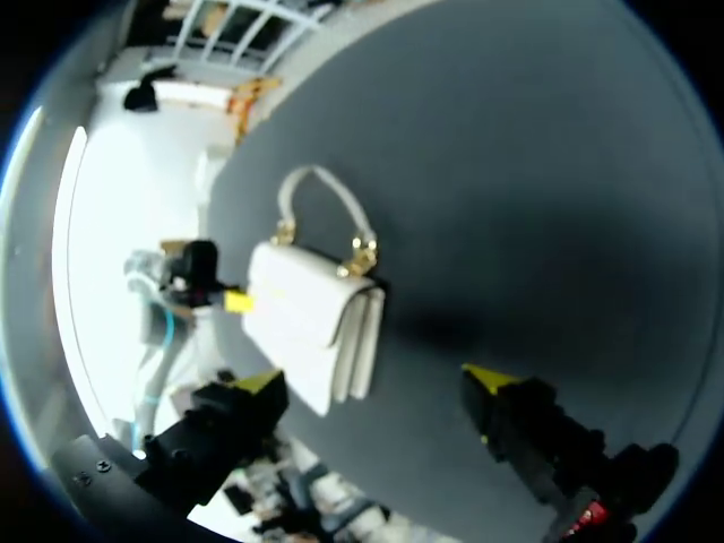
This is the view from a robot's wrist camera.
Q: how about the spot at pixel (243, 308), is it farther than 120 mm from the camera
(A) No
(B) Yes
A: B
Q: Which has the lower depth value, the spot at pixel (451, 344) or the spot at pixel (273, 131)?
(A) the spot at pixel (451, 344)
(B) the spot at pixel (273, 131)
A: A
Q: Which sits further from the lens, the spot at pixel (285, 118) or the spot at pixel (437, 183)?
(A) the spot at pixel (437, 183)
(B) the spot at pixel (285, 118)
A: B
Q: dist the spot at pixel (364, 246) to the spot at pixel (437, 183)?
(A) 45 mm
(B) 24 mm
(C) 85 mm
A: C
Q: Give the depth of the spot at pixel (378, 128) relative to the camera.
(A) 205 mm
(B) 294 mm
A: A
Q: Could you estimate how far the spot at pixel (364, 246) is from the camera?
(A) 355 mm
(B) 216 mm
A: B
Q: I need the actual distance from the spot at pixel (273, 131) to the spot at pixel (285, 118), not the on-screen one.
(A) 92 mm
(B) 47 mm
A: B
